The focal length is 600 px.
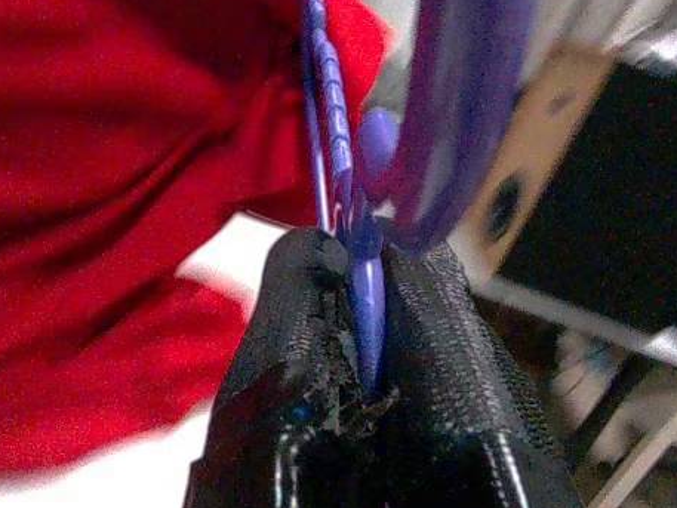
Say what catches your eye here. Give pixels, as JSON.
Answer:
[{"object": "purple hanger", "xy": [473, 54]}, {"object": "red garment", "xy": [33, 160]}]

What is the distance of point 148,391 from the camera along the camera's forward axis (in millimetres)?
222

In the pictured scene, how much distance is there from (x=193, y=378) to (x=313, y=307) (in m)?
0.17

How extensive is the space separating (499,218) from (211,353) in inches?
29.75

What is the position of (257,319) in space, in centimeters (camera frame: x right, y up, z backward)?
(-1.0, -0.8, -7.0)

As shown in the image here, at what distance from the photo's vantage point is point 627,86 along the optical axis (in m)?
0.79

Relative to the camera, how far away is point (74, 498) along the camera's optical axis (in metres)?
0.20

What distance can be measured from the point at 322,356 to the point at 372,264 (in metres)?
0.02

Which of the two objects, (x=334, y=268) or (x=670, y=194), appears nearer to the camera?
(x=334, y=268)

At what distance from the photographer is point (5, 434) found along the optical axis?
19.8 cm

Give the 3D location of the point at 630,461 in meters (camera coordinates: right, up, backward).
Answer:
(0.462, -0.328, -0.984)

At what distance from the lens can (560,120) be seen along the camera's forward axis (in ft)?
2.79

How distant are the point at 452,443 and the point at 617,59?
0.85 m

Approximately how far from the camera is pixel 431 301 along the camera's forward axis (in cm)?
7.0

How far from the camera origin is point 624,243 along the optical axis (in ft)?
2.82

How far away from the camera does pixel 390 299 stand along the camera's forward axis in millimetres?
72

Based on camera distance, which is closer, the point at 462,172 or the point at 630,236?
the point at 462,172

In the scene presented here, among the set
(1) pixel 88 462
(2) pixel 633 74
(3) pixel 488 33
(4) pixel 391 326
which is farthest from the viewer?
(2) pixel 633 74
